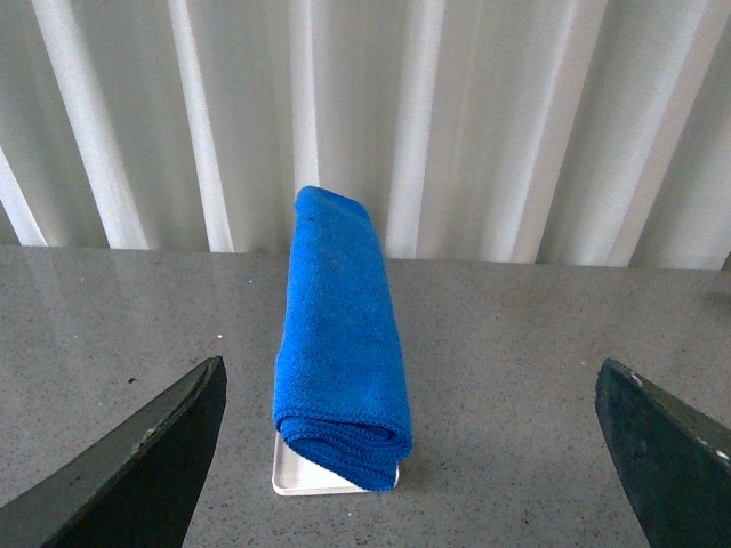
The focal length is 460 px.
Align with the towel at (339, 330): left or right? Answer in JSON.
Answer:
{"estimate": "left"}
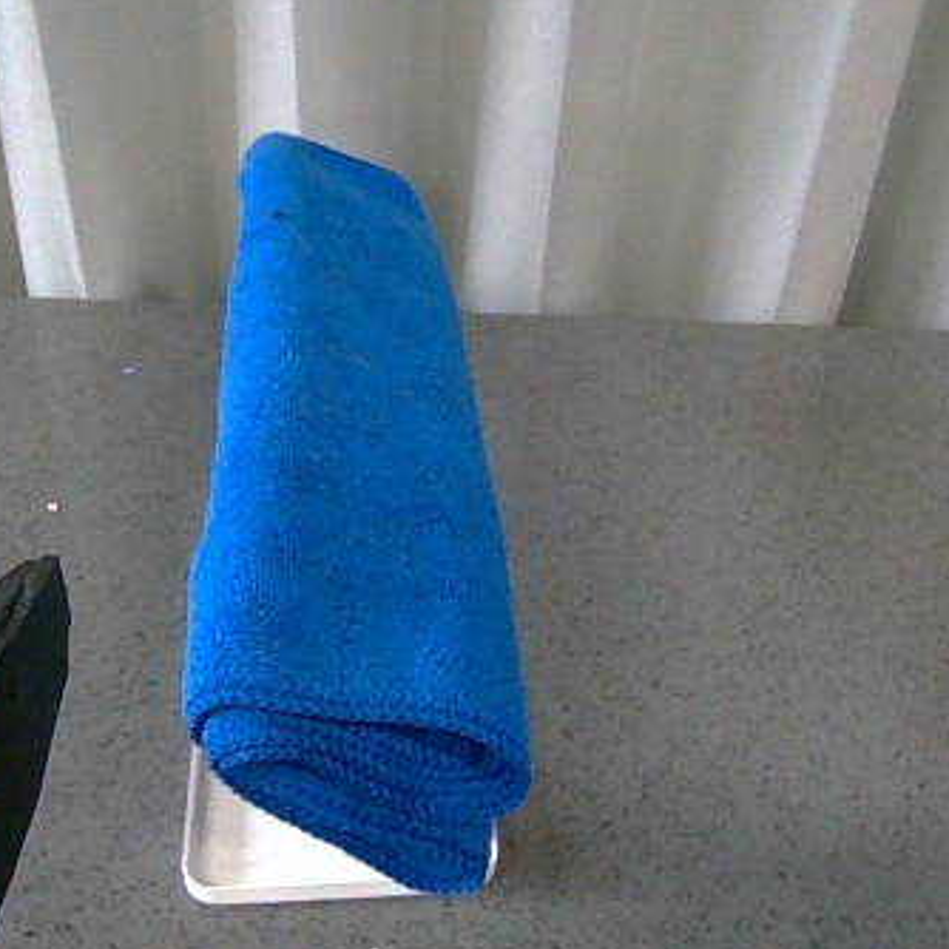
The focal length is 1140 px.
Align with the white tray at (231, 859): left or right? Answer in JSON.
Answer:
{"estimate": "left"}
